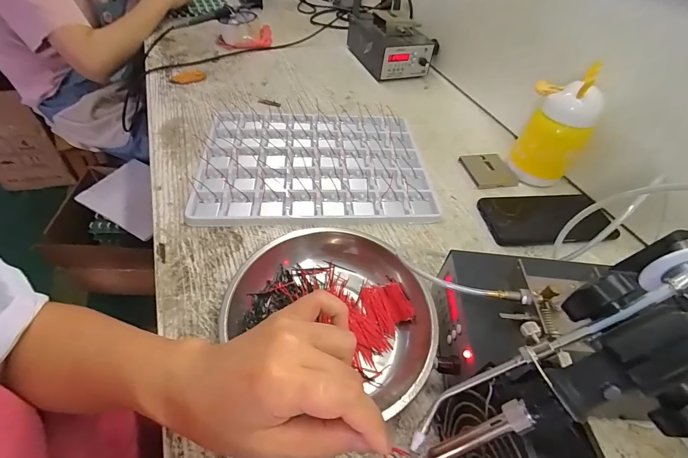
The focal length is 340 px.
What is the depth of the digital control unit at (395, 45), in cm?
72.9
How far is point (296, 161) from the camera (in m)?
0.474
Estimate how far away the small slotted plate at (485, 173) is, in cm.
50.6
